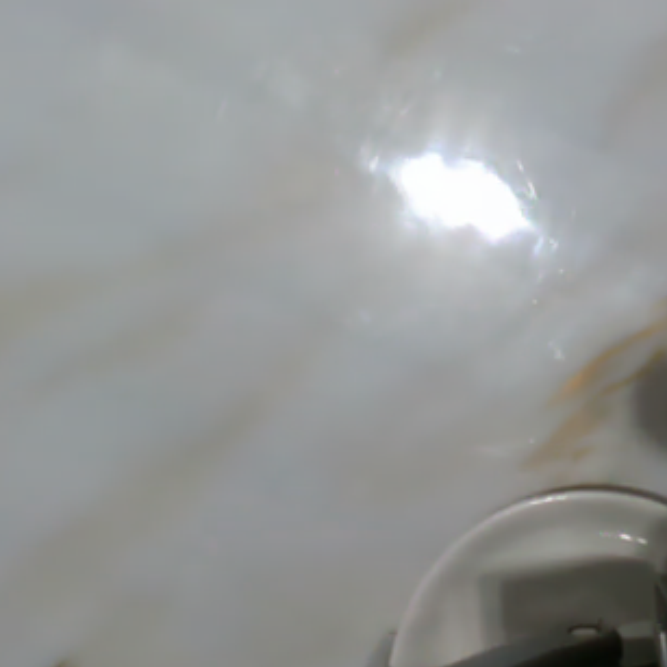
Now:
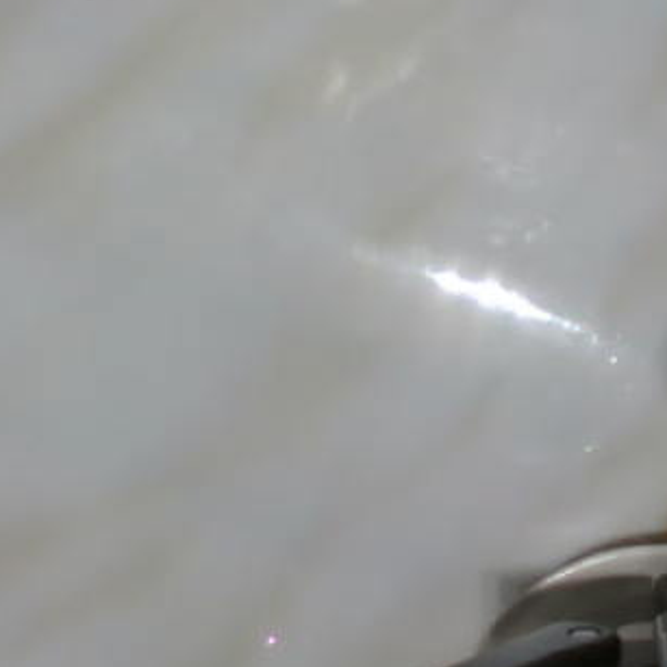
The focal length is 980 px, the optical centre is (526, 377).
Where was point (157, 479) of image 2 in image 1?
[175, 248]
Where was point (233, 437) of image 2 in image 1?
[251, 214]
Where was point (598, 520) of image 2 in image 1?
[584, 314]
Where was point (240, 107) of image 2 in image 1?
out of view
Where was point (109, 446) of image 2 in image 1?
[131, 214]
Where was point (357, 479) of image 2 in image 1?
[365, 262]
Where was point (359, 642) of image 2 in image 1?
[356, 413]
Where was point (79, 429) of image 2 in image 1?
[103, 195]
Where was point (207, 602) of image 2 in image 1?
[214, 368]
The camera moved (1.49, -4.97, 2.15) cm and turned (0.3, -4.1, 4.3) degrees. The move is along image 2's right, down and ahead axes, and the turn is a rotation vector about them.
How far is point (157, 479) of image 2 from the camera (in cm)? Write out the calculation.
In image 1: (175, 248)
Lens distortion: small
Without the rotation = (175, 248) rotated by (-0.3, 4.1, -4.3) degrees = (244, 280)
Parallax in y = 280 - 479 = -199 px
Pixels from centre = 280 - 377 = -97 px
Depth = (focal length * move down - pixels from centre * move ahead) / parallax = (980 * (-4.97) - (-97) * 2.15) / (-199) = (-4870.6 - (-208.55)) / (-199) = -4662.05 / (-199) = 23.4 cm
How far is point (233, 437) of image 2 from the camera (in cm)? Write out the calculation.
In image 1: (251, 214)
Lens distortion: small
Without the rotation = (251, 214) rotated by (-0.3, 4.1, -4.3) degrees = (314, 240)
Parallax in y = 240 - 437 = -197 px
Pixels from centre = 240 - 377 = -137 px
Depth = (focal length * move down - pixels from centre * move ahead) / parallax = (980 * (-4.97) - (-137) * 2.15) / (-197) = (-4870.6 - (-294.55)) / (-197) = -4576.05 / (-197) = 23.2 cm
